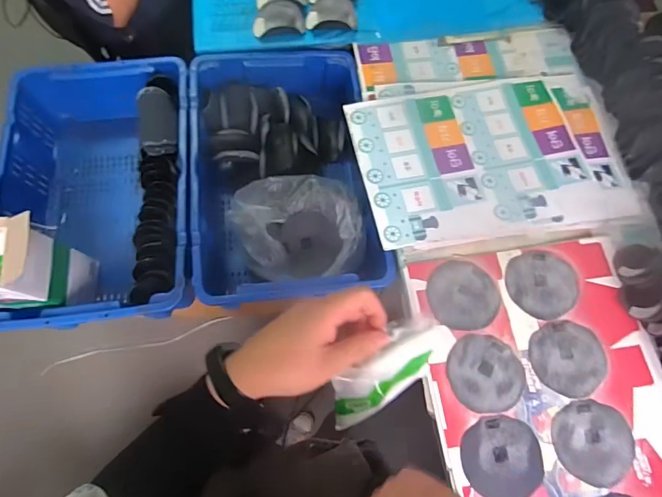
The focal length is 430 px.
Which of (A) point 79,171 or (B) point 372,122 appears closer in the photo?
(B) point 372,122

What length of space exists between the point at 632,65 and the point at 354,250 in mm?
824

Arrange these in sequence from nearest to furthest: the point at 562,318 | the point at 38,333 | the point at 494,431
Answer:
the point at 494,431 → the point at 562,318 → the point at 38,333

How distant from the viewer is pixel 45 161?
3.828 ft

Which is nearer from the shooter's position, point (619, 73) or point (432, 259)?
point (432, 259)

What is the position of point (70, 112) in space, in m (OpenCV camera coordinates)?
(-0.745, -0.389, 1.233)

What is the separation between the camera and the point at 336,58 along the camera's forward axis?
1202 millimetres

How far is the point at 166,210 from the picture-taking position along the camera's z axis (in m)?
1.028

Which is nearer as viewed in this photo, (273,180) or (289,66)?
(273,180)

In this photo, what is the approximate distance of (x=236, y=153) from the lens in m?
1.107

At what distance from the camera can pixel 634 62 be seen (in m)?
1.060

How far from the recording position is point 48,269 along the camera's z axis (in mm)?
868

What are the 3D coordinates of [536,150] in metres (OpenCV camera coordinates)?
(0.506, -0.240, 1.059)

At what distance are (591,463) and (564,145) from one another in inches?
28.22

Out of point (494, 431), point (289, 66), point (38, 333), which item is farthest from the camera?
point (38, 333)

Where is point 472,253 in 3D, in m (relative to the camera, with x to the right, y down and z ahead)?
(0.310, 0.011, 0.947)

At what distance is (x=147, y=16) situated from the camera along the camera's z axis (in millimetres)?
1451

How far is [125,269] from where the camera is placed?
3.647 ft

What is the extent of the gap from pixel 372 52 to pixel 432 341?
2.585 ft

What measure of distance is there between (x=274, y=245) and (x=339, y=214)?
6.93 inches

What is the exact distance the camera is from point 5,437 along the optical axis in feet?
5.217

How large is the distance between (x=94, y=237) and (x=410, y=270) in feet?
2.702

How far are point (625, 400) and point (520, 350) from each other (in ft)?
0.719
